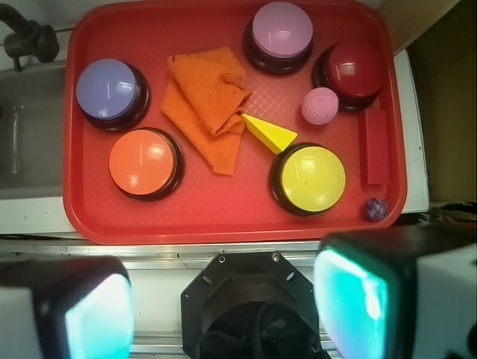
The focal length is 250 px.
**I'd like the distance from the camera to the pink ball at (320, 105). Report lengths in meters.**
The depth is 0.272 meters.

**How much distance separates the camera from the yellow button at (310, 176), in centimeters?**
Around 27.1 centimeters.

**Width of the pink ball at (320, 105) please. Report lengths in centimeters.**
3.9 centimeters

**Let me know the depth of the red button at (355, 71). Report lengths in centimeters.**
Looks like 27.4 centimeters.

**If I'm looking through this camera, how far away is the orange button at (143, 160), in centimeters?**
Estimated at 26.8 centimeters.

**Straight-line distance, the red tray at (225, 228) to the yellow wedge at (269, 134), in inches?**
4.8 inches

